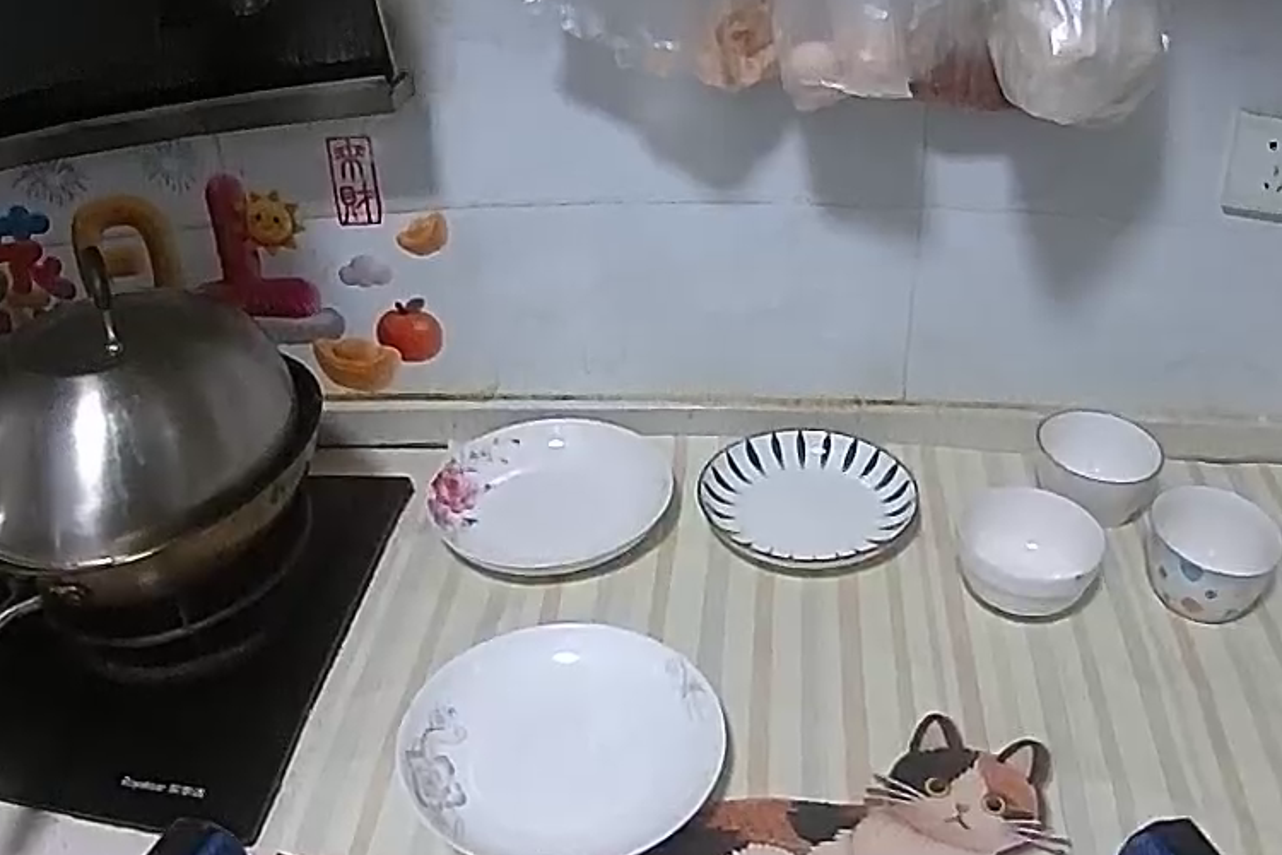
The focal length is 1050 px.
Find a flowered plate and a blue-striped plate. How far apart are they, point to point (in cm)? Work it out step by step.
Flowered plate: pixel (558, 493), depth: about 88.6 cm
Blue-striped plate: pixel (805, 501), depth: about 86.6 cm
Gap across the image: about 20.7 cm
Depth gap = 88.6 - 86.6 = 2.0 cm
Straight-line distance = sqrt(gap across the image^2 + depth gap^2) = sqrt(20.7^2 + 2.0^2) = 20.8 cm
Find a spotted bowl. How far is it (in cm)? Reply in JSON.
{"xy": [1216, 553], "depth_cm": 73.6}
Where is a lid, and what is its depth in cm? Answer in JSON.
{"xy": [127, 455], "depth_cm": 61.6}
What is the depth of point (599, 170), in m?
0.796
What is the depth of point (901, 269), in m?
0.830
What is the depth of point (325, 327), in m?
0.903
